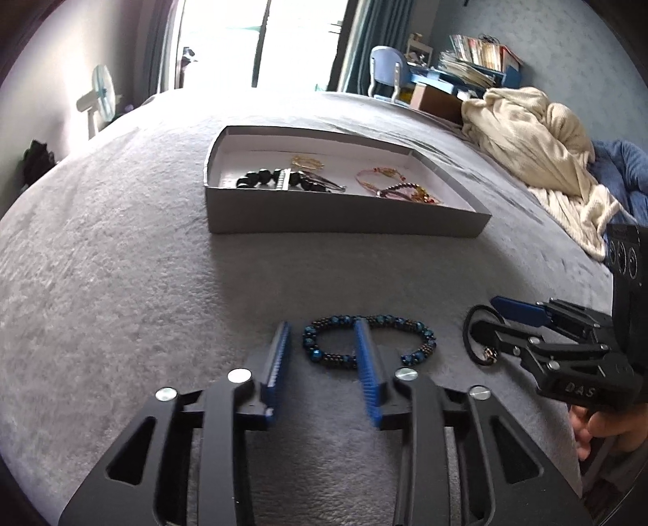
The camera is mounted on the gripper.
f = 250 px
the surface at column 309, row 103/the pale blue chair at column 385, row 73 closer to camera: The surface at column 309, row 103.
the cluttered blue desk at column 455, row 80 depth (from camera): 102.3 centimeters.
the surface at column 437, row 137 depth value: 75.6 centimeters.
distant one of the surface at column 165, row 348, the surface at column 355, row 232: The surface at column 355, row 232.
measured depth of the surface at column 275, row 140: 29.5 centimeters.
